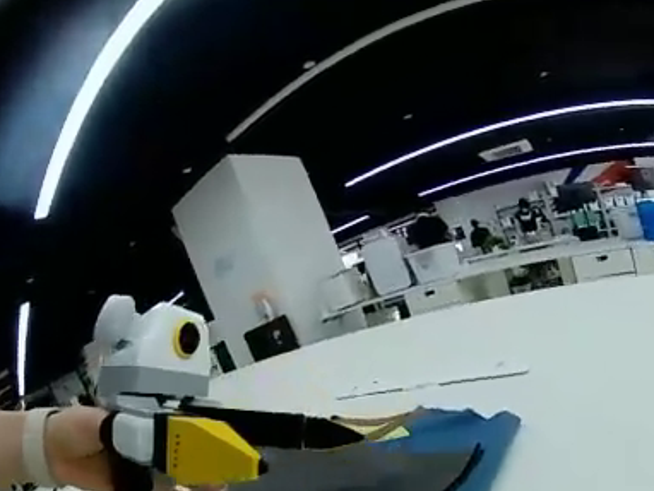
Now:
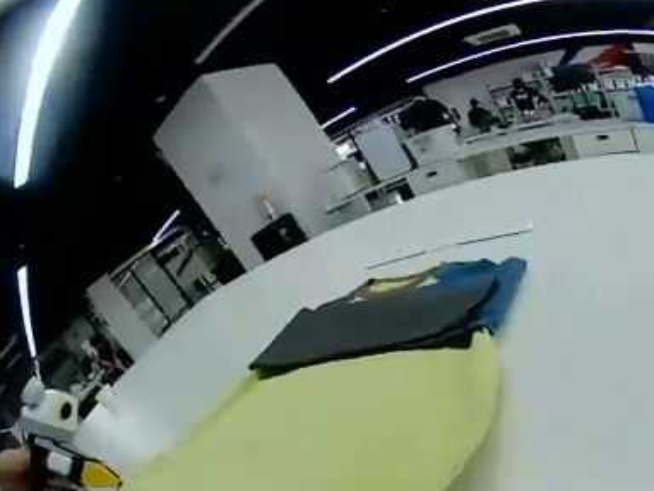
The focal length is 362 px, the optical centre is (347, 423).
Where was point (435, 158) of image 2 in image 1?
[436, 276]
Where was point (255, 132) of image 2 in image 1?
[267, 227]
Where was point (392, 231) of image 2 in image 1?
[375, 356]
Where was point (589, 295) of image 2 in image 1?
[597, 475]
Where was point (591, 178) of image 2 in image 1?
[590, 306]
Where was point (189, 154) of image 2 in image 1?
[201, 238]
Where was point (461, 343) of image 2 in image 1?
out of view
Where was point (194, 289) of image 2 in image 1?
hidden
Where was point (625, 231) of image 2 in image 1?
[640, 375]
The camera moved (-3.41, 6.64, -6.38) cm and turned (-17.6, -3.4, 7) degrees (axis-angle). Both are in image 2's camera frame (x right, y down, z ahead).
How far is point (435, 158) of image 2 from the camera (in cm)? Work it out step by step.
In image 1: (436, 276)
Lens distortion: too large to triangulate
Depth ≈ 184.5 cm
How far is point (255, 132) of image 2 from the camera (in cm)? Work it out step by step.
In image 1: (267, 227)
Lens distortion: too large to triangulate
Depth ≈ 216.1 cm
